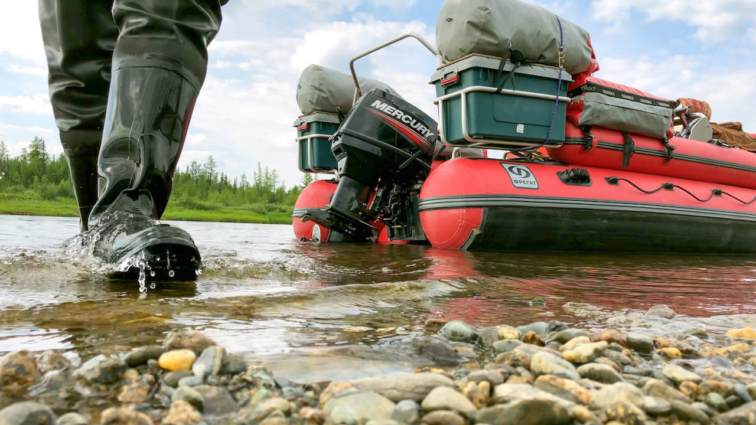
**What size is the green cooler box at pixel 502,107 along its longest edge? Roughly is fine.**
2 feet.

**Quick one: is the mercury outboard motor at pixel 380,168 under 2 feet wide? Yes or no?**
Yes.

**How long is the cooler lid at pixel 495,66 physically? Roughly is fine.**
2 feet.

